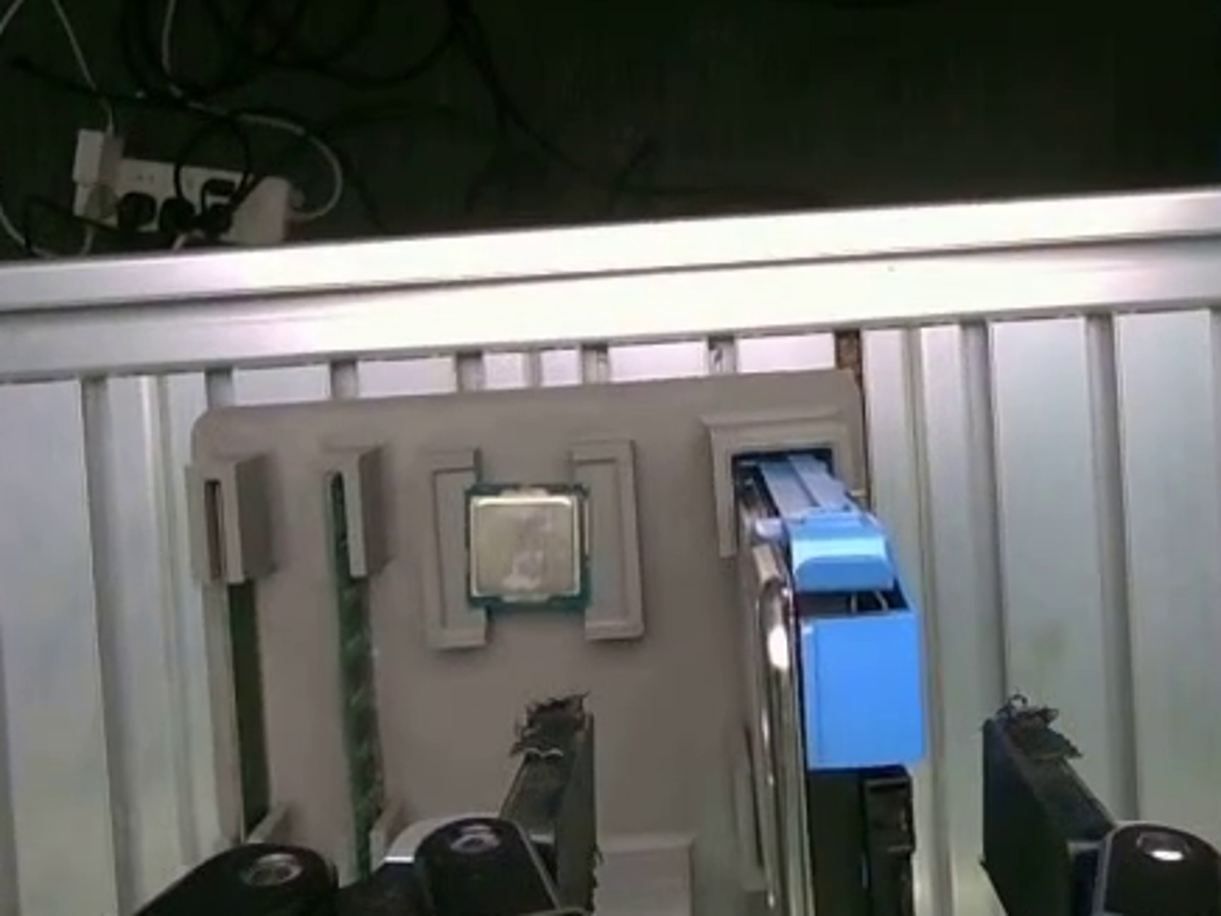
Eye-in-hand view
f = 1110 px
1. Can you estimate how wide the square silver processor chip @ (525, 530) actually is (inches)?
1.3
